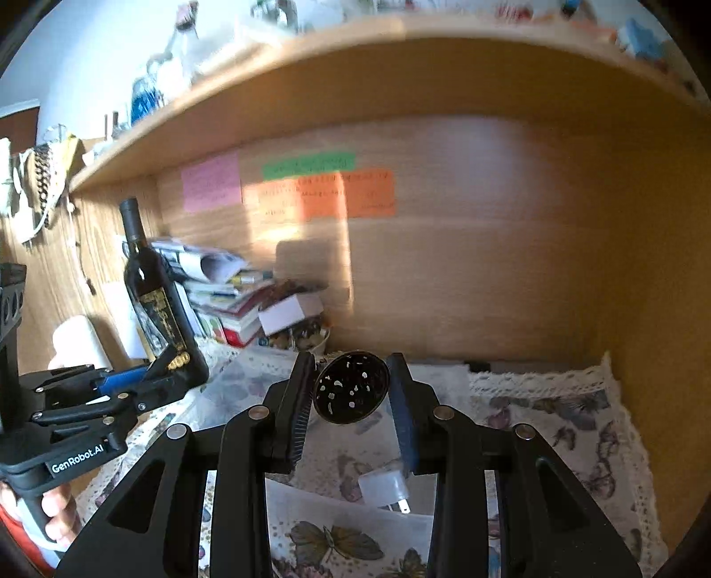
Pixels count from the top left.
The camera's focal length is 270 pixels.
Estimate depth: the point at (x=295, y=107).
20.4 centimetres
Need depth of the small white plug adapter near (x=385, y=487) from the camera.
17.1 centimetres
How far off is the small white plug adapter near (x=385, y=487) from the point at (x=361, y=84)?
30.3 centimetres
If you stretched a string from the point at (x=284, y=163) straight to the point at (x=307, y=202), how long would it be?
6.7 centimetres
If you stretched a string from the point at (x=120, y=344) straight to the point at (x=481, y=279), how long would it be?
60.0 centimetres
How far off is the point at (x=295, y=107) from the point at (x=441, y=186)?
19.1 centimetres
